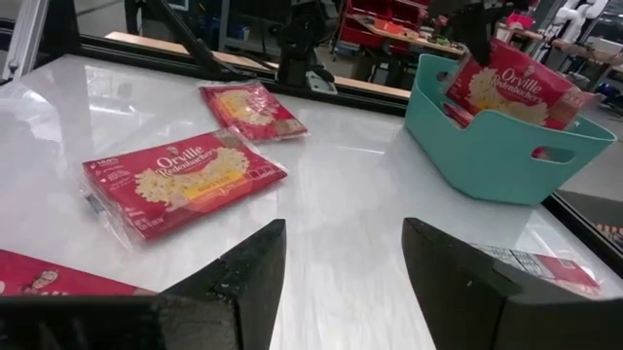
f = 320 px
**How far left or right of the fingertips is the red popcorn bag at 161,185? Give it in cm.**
14.5 centimetres to the left.

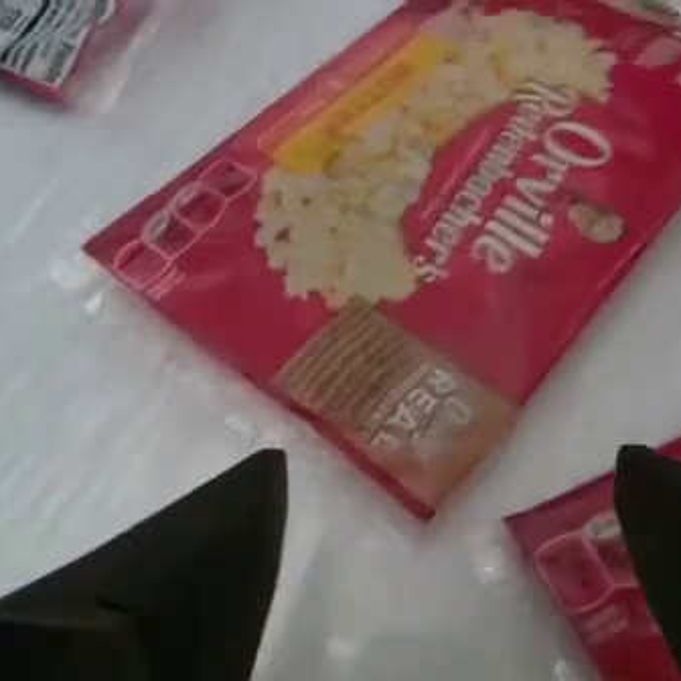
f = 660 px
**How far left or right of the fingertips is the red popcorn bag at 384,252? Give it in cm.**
1.2 centimetres to the left.

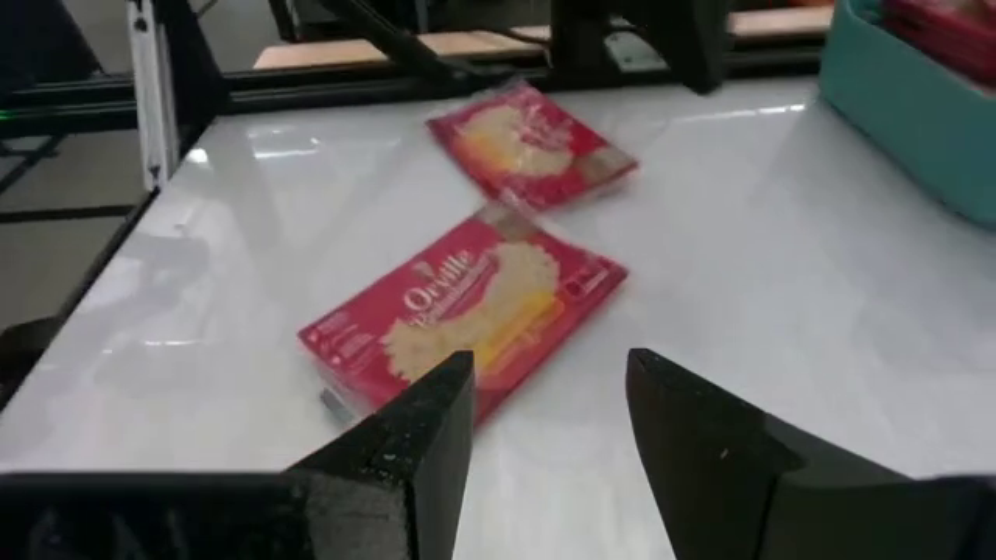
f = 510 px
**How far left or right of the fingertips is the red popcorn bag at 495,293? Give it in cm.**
1.3 centimetres to the left.

